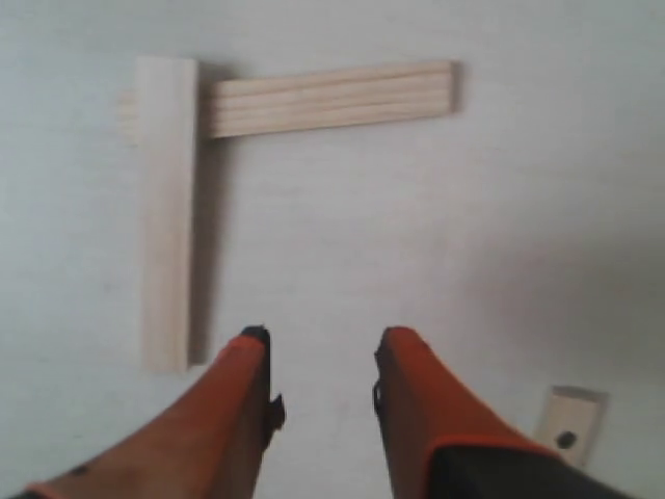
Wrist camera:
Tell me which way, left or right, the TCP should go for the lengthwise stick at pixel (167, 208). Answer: left
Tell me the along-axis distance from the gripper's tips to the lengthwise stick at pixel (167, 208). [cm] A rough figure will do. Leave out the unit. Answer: 6
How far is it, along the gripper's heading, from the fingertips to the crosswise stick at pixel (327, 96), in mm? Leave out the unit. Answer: 73
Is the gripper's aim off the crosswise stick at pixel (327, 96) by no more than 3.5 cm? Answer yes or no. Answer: No
